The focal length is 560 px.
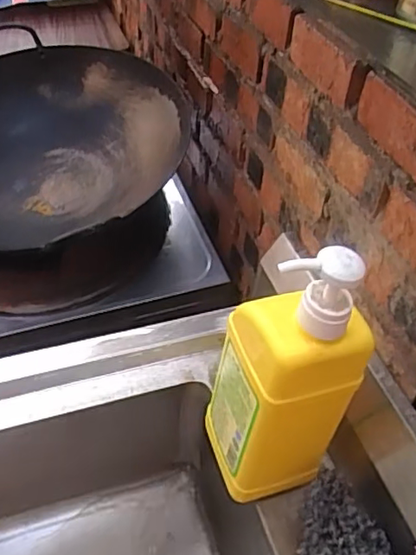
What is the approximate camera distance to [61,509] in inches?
29.04

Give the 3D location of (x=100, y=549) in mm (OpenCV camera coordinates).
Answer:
(-126, 303, 723)

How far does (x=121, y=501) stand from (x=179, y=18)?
2.271 feet

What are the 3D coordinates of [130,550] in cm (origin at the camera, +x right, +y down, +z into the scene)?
(-9.2, 30.4, 72.5)

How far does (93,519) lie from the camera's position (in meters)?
0.738

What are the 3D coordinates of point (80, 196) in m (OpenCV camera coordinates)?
(-0.205, -0.131, 0.882)

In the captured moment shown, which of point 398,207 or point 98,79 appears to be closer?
point 398,207

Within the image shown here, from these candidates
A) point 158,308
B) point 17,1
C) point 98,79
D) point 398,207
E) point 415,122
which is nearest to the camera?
point 415,122

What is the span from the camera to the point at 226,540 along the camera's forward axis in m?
0.752

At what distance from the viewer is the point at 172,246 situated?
0.887 metres

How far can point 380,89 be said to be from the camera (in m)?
0.442

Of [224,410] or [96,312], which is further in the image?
[96,312]

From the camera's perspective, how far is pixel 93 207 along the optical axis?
0.871 metres

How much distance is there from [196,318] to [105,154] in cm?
38.9

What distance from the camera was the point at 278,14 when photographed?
1.856 feet

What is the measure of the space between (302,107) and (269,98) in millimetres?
83

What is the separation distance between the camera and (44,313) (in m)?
0.784

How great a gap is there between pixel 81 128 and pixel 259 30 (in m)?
0.437

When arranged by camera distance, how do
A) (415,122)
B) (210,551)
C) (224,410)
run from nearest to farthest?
(415,122), (224,410), (210,551)

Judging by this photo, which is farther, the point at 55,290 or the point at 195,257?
the point at 195,257

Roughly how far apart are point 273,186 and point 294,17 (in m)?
0.202

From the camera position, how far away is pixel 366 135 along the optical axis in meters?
0.479

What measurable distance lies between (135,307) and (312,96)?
408 mm
